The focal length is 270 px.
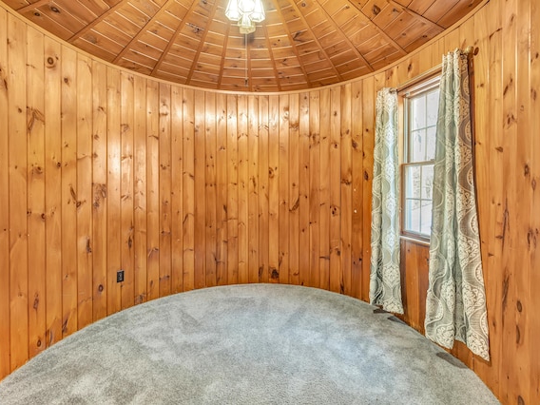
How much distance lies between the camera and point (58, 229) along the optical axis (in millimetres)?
2096

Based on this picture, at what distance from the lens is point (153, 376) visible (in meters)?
1.71

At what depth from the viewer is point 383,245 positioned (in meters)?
2.49

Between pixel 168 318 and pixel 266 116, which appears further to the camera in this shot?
pixel 266 116

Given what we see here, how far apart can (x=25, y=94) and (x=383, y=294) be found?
3.24m

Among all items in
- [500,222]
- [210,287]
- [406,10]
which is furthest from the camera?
[210,287]

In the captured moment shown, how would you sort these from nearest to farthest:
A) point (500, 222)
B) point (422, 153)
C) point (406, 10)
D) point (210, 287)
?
point (500, 222), point (406, 10), point (422, 153), point (210, 287)

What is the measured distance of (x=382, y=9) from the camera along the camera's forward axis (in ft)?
6.56

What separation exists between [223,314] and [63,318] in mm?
1278

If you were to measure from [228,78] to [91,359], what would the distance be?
2.86m

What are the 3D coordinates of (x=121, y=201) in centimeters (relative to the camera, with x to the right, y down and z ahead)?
(-144, -1, 261)

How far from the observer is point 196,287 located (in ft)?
10.4

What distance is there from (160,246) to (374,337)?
2251 millimetres

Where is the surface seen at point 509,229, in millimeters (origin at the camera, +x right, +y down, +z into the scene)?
(1342, 152, 1524)

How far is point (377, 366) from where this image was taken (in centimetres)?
181

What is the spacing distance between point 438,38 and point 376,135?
0.84 meters

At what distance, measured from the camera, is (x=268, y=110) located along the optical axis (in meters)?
3.35

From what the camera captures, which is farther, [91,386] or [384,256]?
[384,256]

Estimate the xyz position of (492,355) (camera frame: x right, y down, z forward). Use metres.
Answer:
(1.32, 0.90, 1.61)

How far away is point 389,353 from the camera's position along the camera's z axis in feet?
6.42

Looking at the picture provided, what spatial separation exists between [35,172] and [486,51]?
10.2ft

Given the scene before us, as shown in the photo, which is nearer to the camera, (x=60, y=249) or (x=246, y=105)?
(x=60, y=249)

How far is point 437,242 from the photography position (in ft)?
6.29
